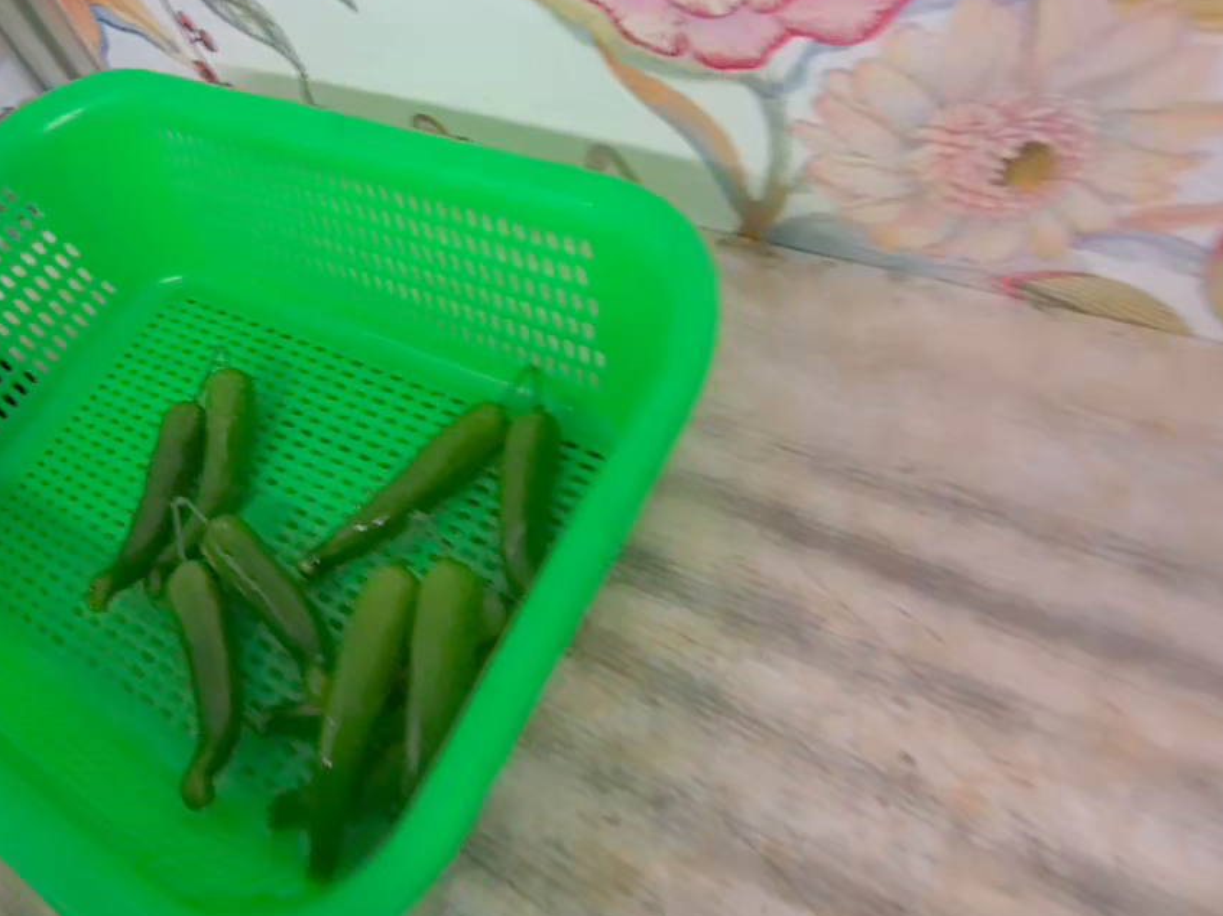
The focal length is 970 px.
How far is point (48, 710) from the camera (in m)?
0.397
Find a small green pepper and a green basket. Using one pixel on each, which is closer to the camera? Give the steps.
Small green pepper: at (435, 474), depth ≈ 39.3 cm
Green basket: at (165, 227), depth ≈ 49.3 cm
Depths: 39.3 < 49.3
Closer to the camera: small green pepper
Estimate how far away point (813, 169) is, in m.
0.391
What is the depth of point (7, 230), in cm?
46.0
